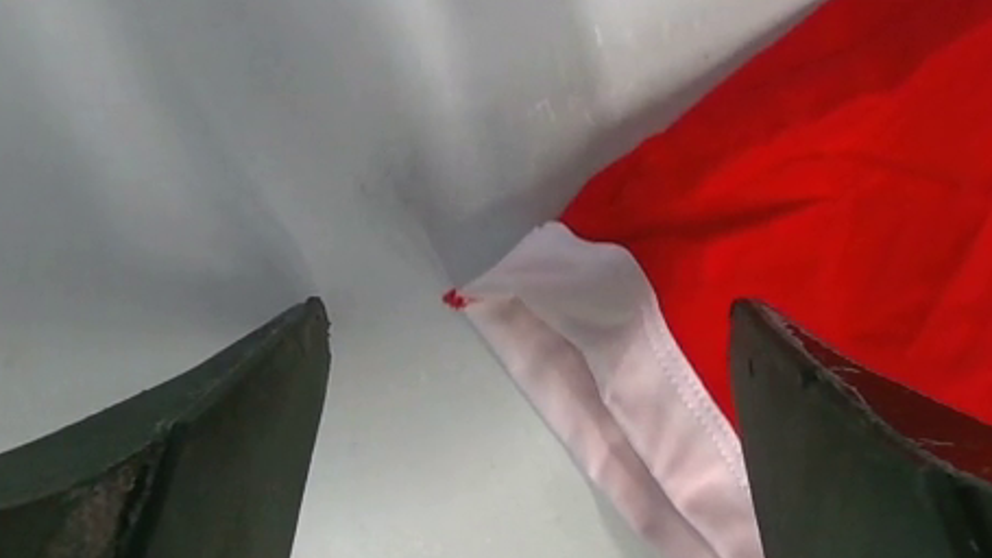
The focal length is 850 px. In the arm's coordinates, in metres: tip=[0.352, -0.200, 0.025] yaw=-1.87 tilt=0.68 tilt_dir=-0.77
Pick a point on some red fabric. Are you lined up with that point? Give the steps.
Red fabric: pixel (921, 173)
Spot straight below the gripper: (514, 314)
Error right in the picture ≈ 0.094 m
Error up in the picture ≈ 0.017 m
Picture right, in the arm's axes = (cos(yaw), sin(yaw)) = (cos(-1.87), sin(-1.87)) = (-0.295, -0.956)
Picture up, in the arm's axes = (-sin(yaw), cos(yaw)) = (0.956, -0.295)
Move = error right × picture right + error up × picture up = 0.094 × (-0.295, -0.956) + 0.017 × (0.956, -0.295) = (-0.011, -0.095) m
Goal = tip + move = (0.352, -0.200) + (-0.011, -0.095) = (0.341, -0.295) m
Length of the move = √((-0.011)² + (-0.095)²) = 0.096 m
Lined up (within 0.02 m)? 0.096 ≥ 0.02, so no
